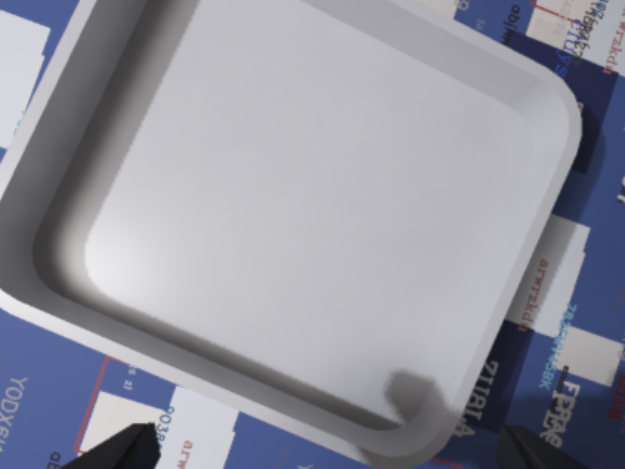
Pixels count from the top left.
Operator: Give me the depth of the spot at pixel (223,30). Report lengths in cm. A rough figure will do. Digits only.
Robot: 24
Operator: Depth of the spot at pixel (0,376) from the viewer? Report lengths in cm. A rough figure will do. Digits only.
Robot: 22
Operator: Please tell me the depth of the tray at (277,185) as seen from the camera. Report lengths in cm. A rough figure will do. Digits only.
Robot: 23
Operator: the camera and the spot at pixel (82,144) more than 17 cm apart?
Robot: Yes.
